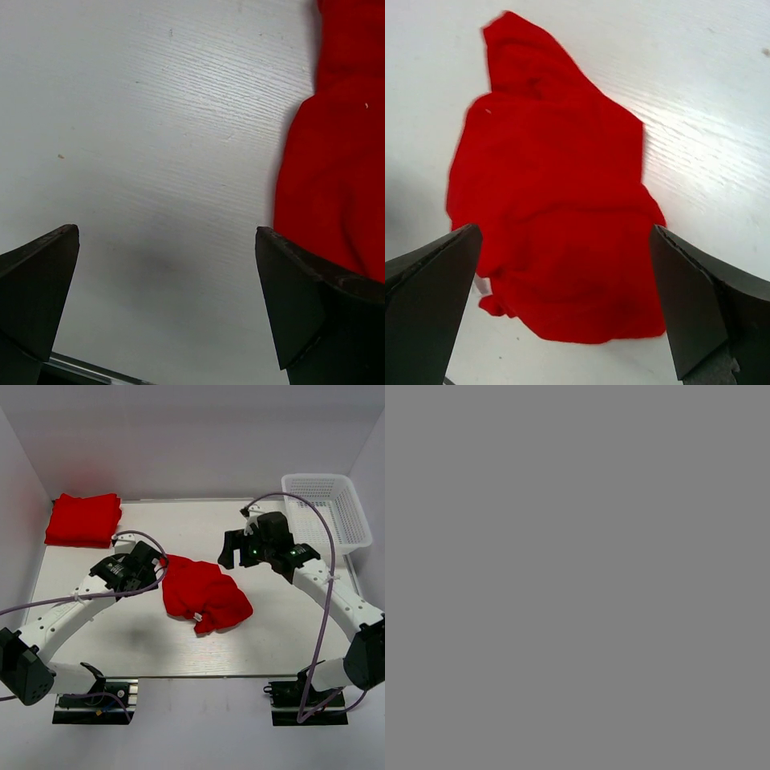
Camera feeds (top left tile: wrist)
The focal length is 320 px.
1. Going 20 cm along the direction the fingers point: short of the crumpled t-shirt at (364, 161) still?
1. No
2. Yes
1
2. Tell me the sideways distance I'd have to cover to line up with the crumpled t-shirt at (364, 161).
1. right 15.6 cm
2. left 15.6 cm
1
